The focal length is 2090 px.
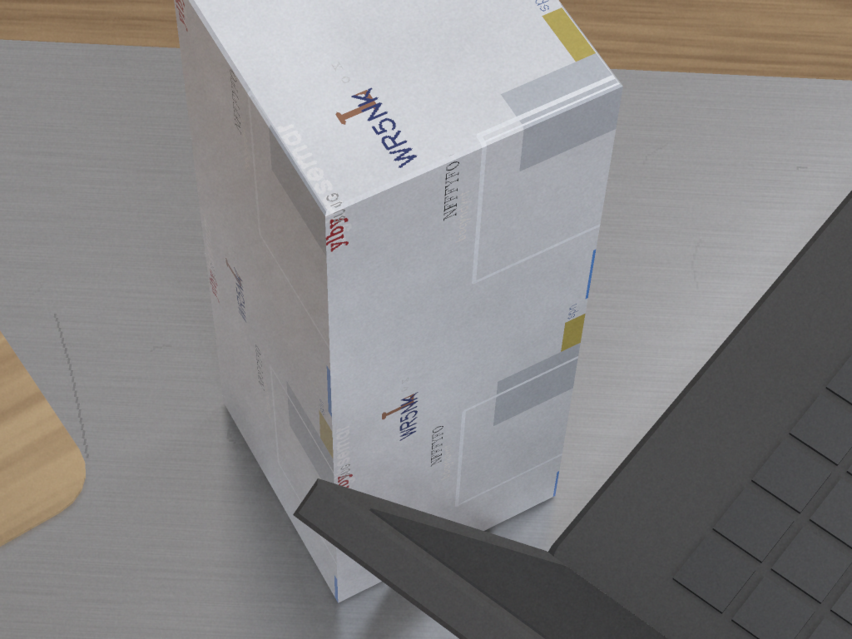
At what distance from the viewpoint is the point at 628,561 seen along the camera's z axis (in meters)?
0.564

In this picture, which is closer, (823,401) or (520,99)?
(520,99)

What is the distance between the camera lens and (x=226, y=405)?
0.597 m

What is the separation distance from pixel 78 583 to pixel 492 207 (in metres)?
0.194

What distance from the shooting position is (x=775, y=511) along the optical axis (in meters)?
0.571

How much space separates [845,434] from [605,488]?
0.230ft

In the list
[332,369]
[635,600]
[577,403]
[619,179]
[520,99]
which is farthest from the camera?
[619,179]

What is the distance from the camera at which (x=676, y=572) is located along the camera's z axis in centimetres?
56.2

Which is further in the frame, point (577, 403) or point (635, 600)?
point (577, 403)

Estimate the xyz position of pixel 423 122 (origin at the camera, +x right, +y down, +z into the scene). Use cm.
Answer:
(-0.1, -4.0, 42.1)

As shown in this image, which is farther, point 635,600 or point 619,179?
point 619,179

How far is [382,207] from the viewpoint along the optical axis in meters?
0.418

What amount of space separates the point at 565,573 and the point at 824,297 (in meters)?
0.135

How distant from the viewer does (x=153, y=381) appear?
0.603 metres

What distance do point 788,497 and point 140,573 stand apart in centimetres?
17.9

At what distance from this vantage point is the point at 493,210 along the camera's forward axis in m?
0.441

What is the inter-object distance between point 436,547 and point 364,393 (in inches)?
3.66

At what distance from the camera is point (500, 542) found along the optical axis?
0.496 m

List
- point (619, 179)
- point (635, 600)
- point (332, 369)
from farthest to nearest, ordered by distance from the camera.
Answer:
point (619, 179)
point (635, 600)
point (332, 369)

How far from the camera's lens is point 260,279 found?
0.487 meters

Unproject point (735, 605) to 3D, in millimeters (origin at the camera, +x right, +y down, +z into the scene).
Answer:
(82, 76, 558)

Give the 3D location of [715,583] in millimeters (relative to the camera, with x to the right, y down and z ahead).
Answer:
(78, 71, 560)

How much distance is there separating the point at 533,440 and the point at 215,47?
0.530ft
